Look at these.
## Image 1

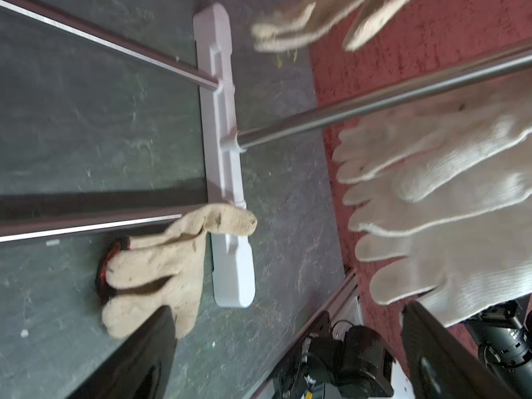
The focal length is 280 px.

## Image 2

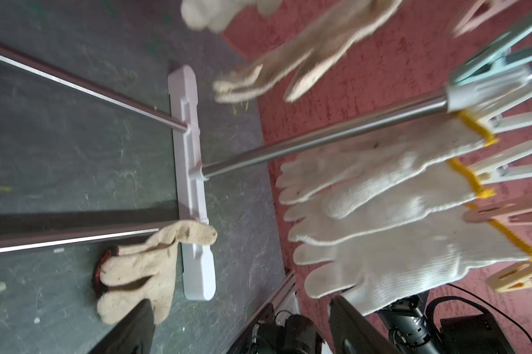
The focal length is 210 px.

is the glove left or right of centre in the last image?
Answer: left
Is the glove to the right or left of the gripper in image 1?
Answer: left
